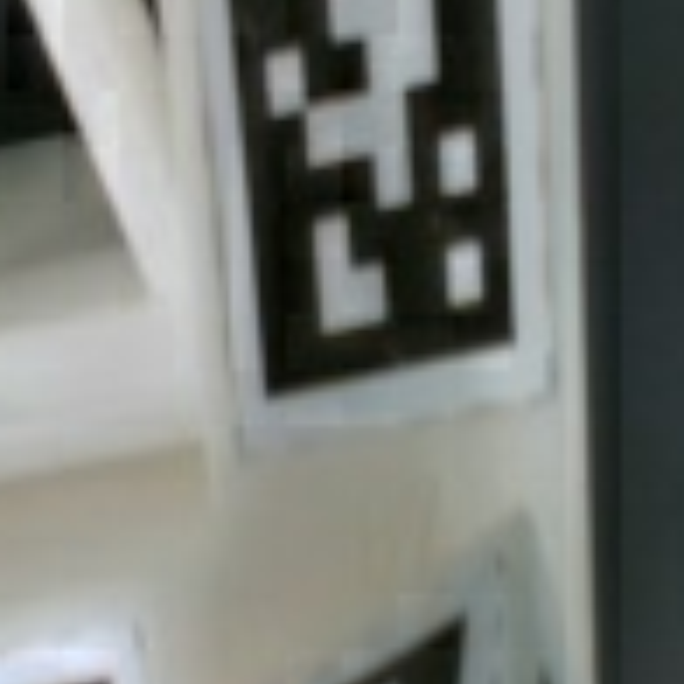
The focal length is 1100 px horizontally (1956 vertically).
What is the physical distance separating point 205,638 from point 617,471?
120 mm

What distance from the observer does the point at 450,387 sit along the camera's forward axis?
8.7 centimetres

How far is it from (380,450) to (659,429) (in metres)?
0.119

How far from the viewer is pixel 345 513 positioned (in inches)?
3.52

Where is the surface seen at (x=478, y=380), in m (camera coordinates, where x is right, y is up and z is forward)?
(0.011, -0.002, 0.087)

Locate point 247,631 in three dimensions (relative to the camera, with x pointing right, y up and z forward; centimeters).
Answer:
(-0.8, -1.4, 9.2)

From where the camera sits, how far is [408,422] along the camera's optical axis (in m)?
0.088

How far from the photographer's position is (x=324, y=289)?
8.7cm

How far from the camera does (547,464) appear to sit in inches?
3.43

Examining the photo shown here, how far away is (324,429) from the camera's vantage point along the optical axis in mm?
89

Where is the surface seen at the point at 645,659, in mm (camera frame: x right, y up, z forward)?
(57, -34, 203)

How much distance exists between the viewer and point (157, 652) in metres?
0.094

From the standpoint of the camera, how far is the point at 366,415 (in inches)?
3.47

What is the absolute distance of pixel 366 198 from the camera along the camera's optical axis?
0.280 feet
